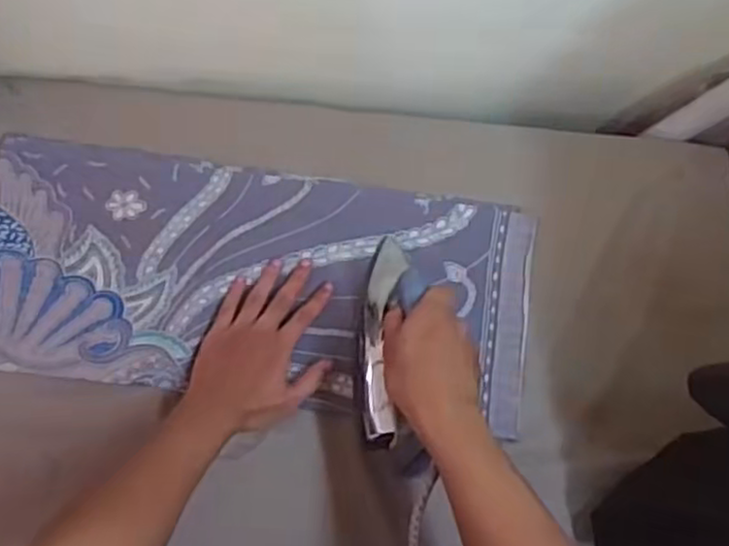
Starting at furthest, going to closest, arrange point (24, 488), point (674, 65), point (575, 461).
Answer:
point (674, 65)
point (575, 461)
point (24, 488)

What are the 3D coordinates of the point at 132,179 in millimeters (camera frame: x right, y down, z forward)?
(-241, -96, 715)

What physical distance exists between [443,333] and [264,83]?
0.363m

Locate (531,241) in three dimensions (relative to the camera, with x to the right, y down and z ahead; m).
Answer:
(0.166, -0.031, 0.751)

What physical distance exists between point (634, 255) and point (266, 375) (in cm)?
40.0

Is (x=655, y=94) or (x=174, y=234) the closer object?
(x=174, y=234)

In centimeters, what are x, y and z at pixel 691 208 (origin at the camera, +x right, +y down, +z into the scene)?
(33.1, -6.6, 77.6)

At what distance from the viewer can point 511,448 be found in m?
0.679

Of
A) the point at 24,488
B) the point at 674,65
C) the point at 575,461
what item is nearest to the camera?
the point at 24,488

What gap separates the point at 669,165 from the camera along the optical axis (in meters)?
0.784

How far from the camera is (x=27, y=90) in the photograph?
720 mm

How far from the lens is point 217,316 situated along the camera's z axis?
677mm

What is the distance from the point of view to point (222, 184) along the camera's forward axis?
724mm

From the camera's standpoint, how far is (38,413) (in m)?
0.663

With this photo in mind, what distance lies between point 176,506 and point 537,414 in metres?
0.364

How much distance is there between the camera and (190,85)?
2.452 feet

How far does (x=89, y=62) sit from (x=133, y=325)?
265mm

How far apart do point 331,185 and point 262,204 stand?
0.242ft

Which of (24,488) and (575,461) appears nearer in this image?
(24,488)

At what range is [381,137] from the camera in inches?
31.84

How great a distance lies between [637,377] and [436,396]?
29.9 centimetres

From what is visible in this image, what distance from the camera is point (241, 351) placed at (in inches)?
26.02
